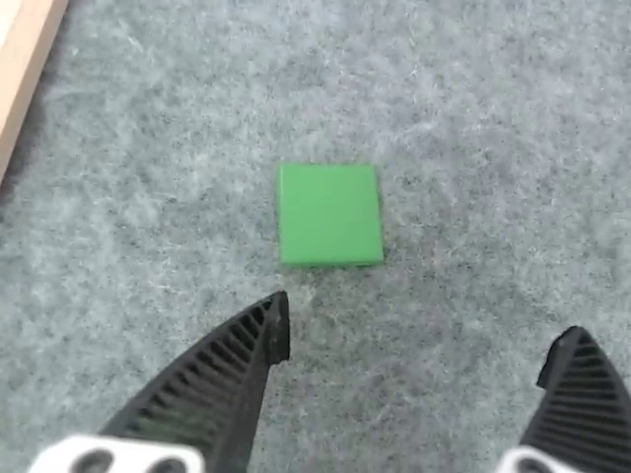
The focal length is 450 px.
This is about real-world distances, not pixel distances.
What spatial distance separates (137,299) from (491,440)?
130 millimetres

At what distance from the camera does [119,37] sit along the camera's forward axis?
0.556ft

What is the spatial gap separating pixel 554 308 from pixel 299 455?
0.110m

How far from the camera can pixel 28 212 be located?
14.9cm

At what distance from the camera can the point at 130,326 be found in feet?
0.478

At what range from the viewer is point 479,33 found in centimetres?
20.0

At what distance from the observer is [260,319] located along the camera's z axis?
120 mm

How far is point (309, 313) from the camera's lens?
156 mm

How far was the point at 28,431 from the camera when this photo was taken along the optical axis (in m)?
0.133

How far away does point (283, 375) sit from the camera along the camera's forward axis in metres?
0.150

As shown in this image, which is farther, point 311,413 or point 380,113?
point 380,113

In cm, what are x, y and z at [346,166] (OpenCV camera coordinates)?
(1.3, -2.4, 16.4)

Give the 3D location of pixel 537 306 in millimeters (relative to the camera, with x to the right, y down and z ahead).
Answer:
(87, 29, 171)

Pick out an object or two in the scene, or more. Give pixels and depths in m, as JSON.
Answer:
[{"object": "green square", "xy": [329, 214], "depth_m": 0.158}]

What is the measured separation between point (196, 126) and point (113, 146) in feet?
0.098

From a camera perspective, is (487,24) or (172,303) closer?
(172,303)

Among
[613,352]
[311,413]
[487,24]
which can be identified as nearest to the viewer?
[311,413]

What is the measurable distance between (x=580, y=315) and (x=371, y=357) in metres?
0.085
